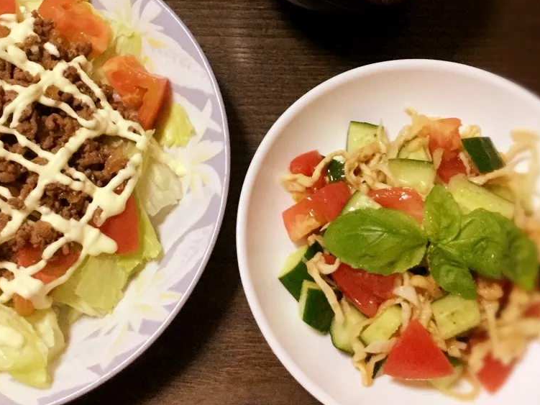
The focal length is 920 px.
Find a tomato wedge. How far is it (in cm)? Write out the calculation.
Position in the image: (137, 87)
Endpoints: (112, 57), (159, 112)
Size in pixels = sqrt((159 - 112)**2 + (112 - 57)**2) = 72 px
Physical size ~ 3.9 cm
Depth = focal length * physical size / size in pixels = 920 * 3.9 / 72 = 49.8 cm
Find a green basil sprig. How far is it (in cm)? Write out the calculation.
Position in the image: (440, 239)
Endpoints: (326, 231), (537, 255)
Size in pixels = sqrt((537 - 326)**2 + (255 - 231)**2) = 212 px
Physical size ~ 9.9 cm
Depth = focal length * physical size / size in pixels = 920 * 9.9 / 212 = 43.0 cm
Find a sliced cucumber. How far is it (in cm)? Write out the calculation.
Position in the image: (478, 197)
Endpoints: (448, 185), (514, 212)
Size in pixels = sqrt((514 - 448)**2 + (212 - 185)**2) = 71 px
Physical size ~ 3.4 cm
Depth = focal length * physical size / size in pixels = 920 * 3.4 / 71 = 44.1 cm
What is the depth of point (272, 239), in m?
0.477
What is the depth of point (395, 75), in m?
0.474
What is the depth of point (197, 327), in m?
0.501
